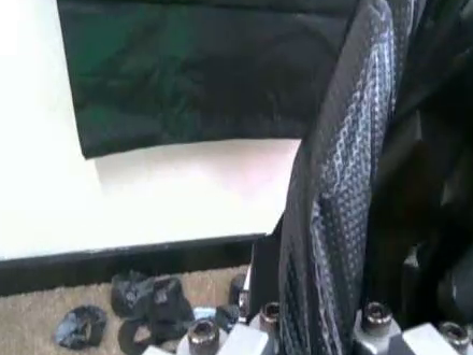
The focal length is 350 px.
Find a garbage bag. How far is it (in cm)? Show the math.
Pixel: (80, 329)
Edge pixels: (57, 327), (104, 327)
Apparent size = 104 - 57 = 47 px
True size ≈ 6.2 cm
Depth = focal length × true size / apparent size = 350 × 6.2 / 47 = 46.2 cm
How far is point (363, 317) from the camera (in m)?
0.098
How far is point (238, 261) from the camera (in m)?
0.600
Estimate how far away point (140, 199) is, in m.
0.472
